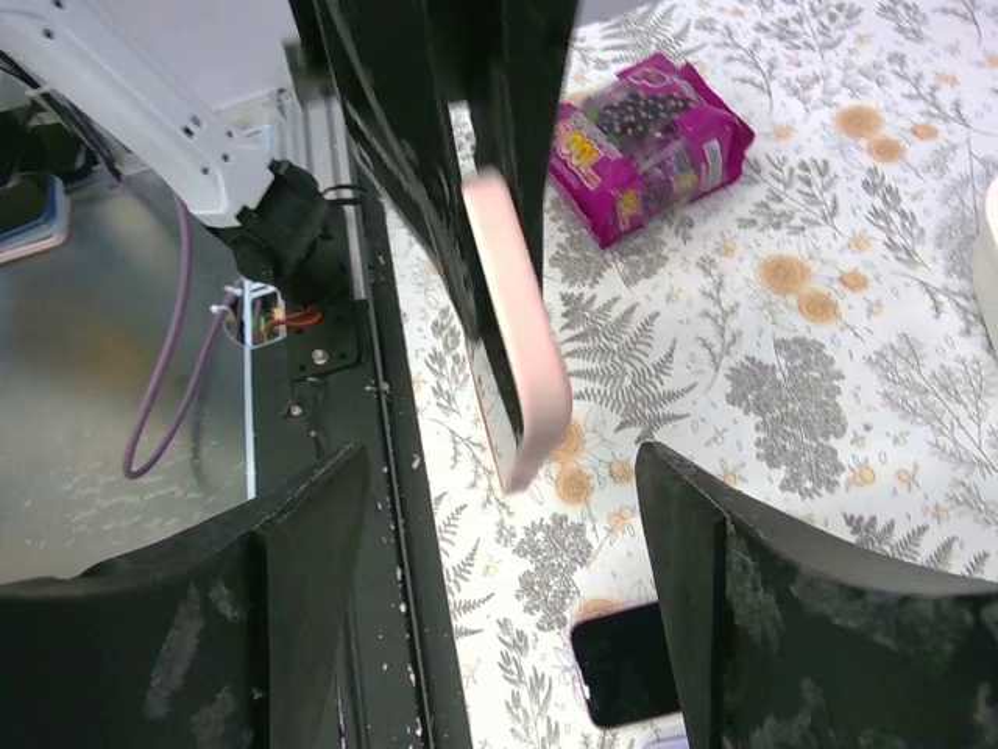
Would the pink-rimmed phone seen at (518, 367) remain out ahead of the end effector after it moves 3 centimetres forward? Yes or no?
no

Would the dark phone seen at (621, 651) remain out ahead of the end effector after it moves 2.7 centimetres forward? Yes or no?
yes

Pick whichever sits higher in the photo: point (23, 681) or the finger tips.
the finger tips

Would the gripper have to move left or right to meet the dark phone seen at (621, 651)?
right

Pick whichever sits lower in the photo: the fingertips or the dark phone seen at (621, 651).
the dark phone seen at (621, 651)

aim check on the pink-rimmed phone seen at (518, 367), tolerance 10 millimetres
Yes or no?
no

